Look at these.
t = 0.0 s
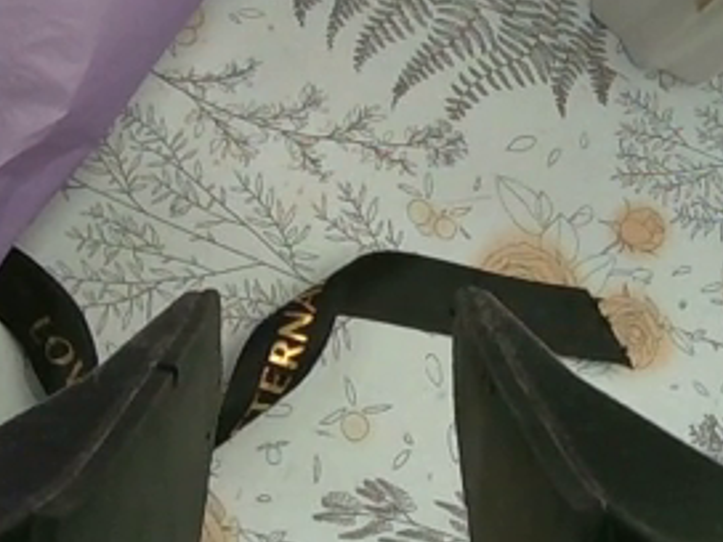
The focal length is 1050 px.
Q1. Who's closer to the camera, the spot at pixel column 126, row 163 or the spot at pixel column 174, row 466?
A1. the spot at pixel column 174, row 466

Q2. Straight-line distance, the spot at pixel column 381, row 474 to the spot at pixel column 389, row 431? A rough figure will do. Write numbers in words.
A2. fourteen millimetres

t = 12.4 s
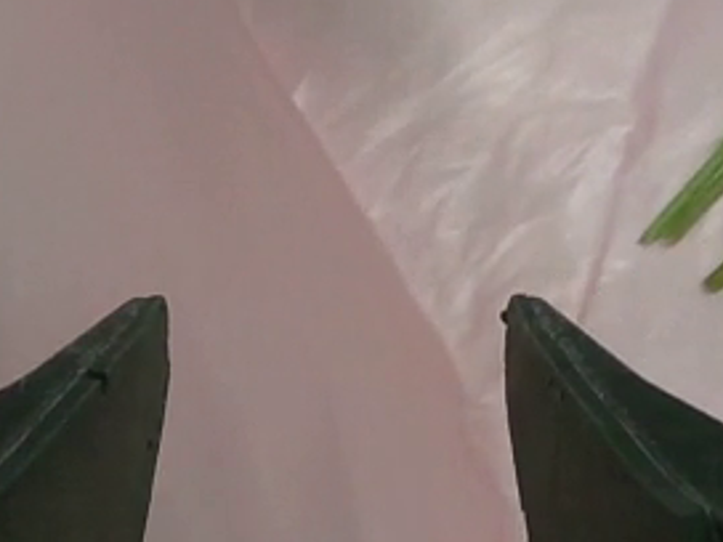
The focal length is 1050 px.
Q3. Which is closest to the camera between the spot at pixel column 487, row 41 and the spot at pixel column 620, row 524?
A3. the spot at pixel column 620, row 524

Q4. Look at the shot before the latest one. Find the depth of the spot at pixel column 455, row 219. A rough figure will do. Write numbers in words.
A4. three hundred sixty-eight millimetres

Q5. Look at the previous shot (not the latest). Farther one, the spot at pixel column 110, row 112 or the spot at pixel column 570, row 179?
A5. the spot at pixel column 570, row 179

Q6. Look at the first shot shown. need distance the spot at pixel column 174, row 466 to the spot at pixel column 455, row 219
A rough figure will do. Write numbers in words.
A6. two hundred sixty-seven millimetres

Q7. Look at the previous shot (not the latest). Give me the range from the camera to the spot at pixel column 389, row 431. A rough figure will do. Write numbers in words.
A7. three hundred forty-six millimetres

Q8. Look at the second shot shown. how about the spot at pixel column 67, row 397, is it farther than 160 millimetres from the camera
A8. no

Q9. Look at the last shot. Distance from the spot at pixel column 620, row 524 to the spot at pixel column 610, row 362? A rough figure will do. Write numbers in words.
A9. thirty-one millimetres

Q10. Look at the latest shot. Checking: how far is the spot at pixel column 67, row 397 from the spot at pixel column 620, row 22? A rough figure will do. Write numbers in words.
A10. three hundred fifty-six millimetres

